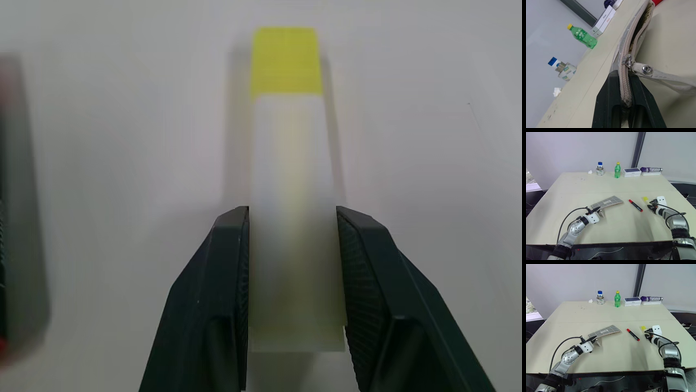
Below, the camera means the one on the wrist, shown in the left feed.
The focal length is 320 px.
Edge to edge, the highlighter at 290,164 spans 24 mm.
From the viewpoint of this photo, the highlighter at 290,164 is 95 mm away.
